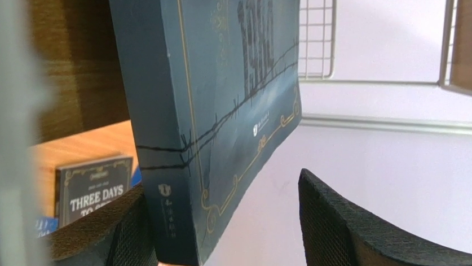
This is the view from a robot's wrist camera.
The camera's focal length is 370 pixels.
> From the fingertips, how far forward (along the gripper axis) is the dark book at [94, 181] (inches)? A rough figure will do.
7 in
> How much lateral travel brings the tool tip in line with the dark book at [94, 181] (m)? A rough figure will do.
0.20 m left
